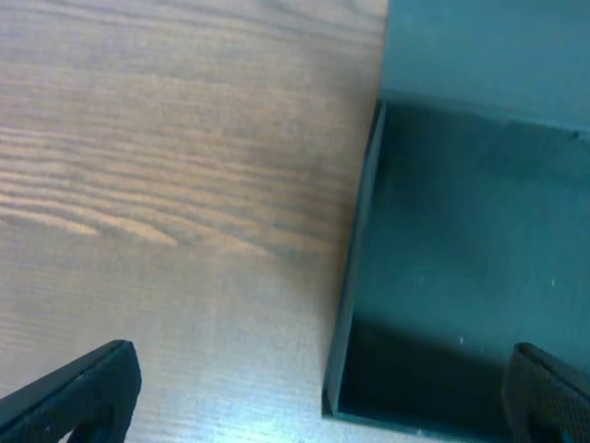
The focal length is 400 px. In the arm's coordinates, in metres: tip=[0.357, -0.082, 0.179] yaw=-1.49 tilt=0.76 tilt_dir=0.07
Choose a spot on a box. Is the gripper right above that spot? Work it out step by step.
Box: at (530, 238)
Where the gripper would land: (313, 353)
Offset right in the image ≈ 0.160 m
Offset up in the image ≈ 0.083 m
Image right, in the arm's axes = (cos(yaw), sin(yaw)) = (cos(-1.49), sin(-1.49)) = (0.081, -0.997)
Image up, in the arm's axes = (-sin(yaw), cos(yaw)) = (0.997, 0.081)
Move = offset right × image right + offset up × image up = 0.160 × (0.081, -0.997) + 0.083 × (0.997, 0.081) = (0.096, -0.153) m
New position = tip + move = (0.357, -0.082) + (0.096, -0.153) = (0.453, -0.235) m
Distance to move = √(0.096² + (-0.153)²) = 0.181 m
Lined up (within 0.02 m)? 0.181 ≥ 0.02, so no
